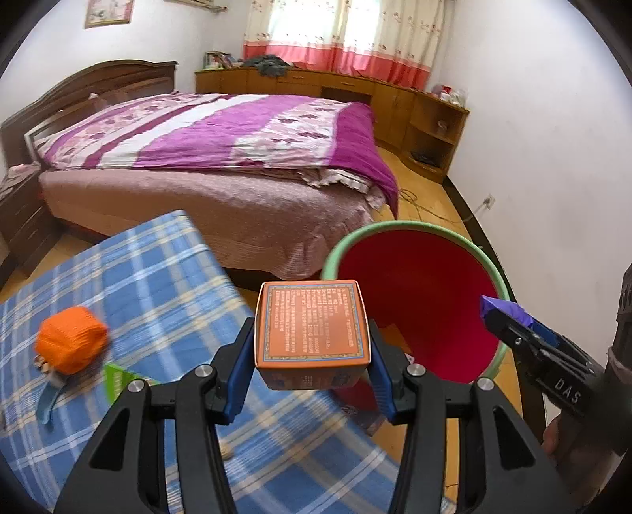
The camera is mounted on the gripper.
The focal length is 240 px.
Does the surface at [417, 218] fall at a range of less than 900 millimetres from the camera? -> No.
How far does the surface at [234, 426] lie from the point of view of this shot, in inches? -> Its depth is about 6.1 inches.
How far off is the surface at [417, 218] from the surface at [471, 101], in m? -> About 1.324 metres apart.
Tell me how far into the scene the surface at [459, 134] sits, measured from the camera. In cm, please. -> Approximately 169.8 centimetres.
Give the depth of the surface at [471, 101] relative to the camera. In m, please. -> I'd say 1.458 metres.
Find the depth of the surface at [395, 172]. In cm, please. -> Approximately 206.4 centimetres.
